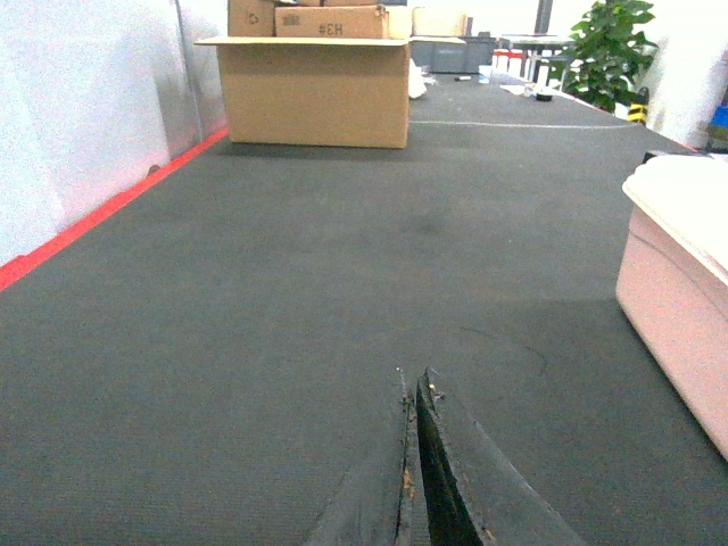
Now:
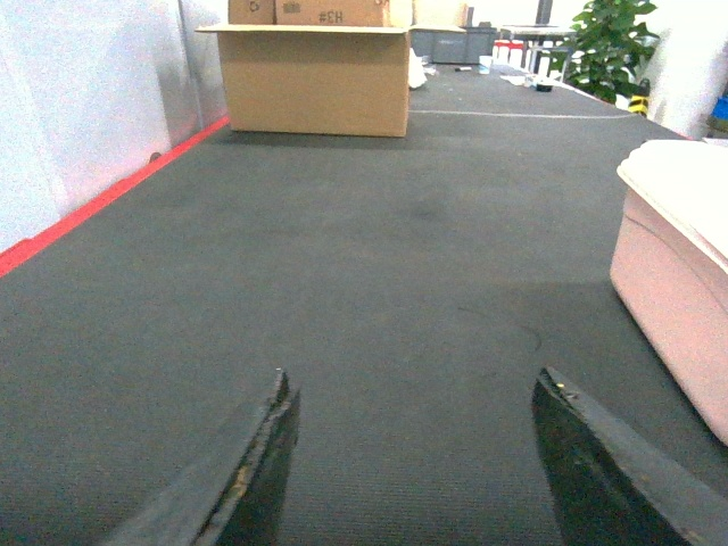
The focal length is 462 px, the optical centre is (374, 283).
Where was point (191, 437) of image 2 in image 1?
[185, 468]
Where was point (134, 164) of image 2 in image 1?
[132, 177]
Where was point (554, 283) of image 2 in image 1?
[559, 301]
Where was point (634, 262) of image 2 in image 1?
[641, 281]
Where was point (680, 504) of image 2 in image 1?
on the gripper
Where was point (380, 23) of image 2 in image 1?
[380, 35]
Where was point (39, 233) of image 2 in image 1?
[33, 250]
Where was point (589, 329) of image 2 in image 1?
[596, 349]
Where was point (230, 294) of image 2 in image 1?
[227, 313]
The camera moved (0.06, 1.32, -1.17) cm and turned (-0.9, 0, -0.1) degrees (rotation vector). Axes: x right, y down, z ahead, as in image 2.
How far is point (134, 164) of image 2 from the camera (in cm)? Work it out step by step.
Same point in image 1: (132, 177)
Lens distortion: small
Corrected for the turn = (132, 177) rotated by (0.9, 0, 0.1) degrees = (131, 169)
Parallax in y = 169 - 164 = 5 px, too small to triangulate
Depth by eye ≈ 94.0 cm
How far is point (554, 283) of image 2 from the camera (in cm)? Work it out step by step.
Same point in image 1: (559, 301)
Lens distortion: small
Corrected for the turn = (559, 301) rotated by (0.9, 0, 0.1) degrees = (559, 294)
Parallax in y = 294 - 283 = 11 px
Pixels from centre = 294 - 283 = 11 px
Depth = (focal length * move down - pixels from centre * move ahead) / parallax = (462 * 1.32 - 11 * (-1.17)) / 11 = (609.84 - (-12.87)) / 11 = 622.71 / 11 = 56.6 cm
